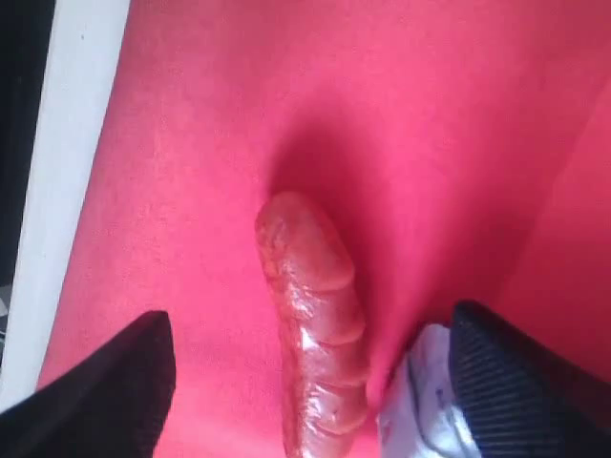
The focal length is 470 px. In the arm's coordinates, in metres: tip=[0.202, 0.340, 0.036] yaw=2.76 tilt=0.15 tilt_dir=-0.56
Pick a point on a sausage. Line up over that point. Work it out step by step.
Sausage: pixel (310, 324)
Where the gripper would land: (317, 307)
Error right in the image ≈ -0.002 m
Error up in the image ≈ -0.006 m
Image right, in the arm's axes = (cos(yaw), sin(yaw)) = (cos(2.76), sin(2.76)) = (-0.928, 0.372)
Image up, in the arm's axes = (-sin(yaw), cos(yaw)) = (-0.372, -0.928)
Move = error right · image right + error up · image up = -0.002 · (-0.928, 0.372) + (-0.006) · (-0.372, -0.928) = (0.004, 0.005) m
Target = tip + move = (0.202, 0.340) + (0.004, 0.005) = (0.206, 0.345) m
Length of the move = √(0.004² + 0.005²) = 0.006 m
Already lined up (within 0.02 m)? 0.006 < 0.02, so yes
